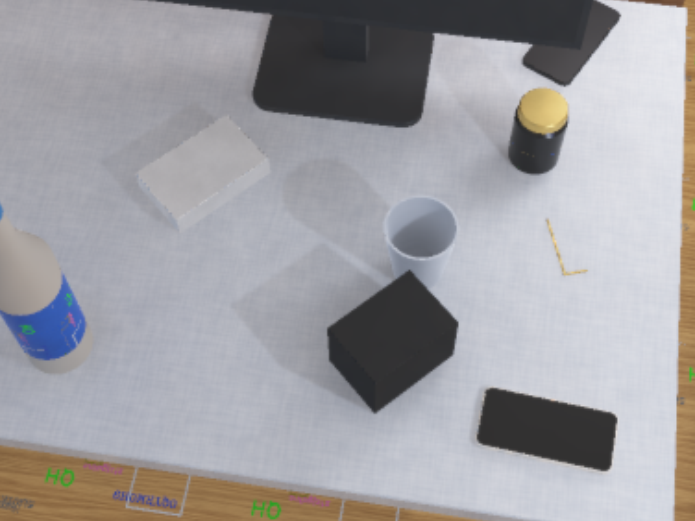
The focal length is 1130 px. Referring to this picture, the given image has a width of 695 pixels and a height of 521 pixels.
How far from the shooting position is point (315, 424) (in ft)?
4.072

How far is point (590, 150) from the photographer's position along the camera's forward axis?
141.1cm

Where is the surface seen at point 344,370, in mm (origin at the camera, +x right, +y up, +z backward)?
(-3, -121, -1244)

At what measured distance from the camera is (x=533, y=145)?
4.380 feet

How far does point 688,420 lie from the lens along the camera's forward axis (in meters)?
1.878

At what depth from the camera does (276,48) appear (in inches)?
58.41

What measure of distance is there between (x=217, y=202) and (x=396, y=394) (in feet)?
1.071

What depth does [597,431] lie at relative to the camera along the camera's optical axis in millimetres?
1223

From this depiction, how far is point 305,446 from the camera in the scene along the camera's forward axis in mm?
1229

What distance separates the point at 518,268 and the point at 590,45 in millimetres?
349

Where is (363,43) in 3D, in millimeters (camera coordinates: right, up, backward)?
(20, 276, -1438)

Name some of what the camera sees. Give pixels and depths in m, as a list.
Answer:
- cup (420,237): 1.325 m
- jar (538,132): 1.315 m
- box (392,340): 1.194 m

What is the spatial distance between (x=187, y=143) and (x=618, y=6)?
24.05 inches

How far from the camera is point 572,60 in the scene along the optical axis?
1470 millimetres

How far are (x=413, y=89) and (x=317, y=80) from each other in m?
0.124
